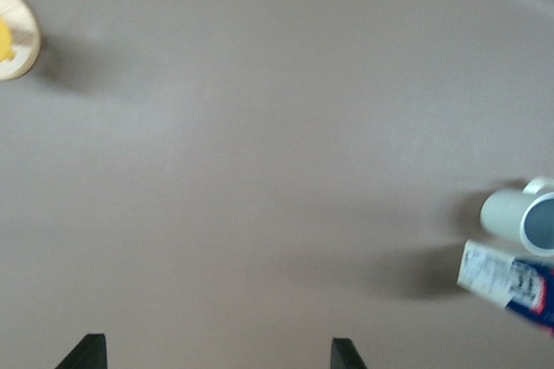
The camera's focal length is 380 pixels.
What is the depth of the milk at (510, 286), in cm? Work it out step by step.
True size ≈ 7.7 cm
Endpoints: (500, 307), (525, 259)
Size in the image = √((525 − 500)² + (307 − 259)²) = 54 px
Depth = focal length × true size ÷ size in the image = 380 × 7.7 ÷ 54 = 54.2 cm
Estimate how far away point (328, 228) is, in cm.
61.3
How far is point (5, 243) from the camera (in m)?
0.621
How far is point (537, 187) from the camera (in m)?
0.594
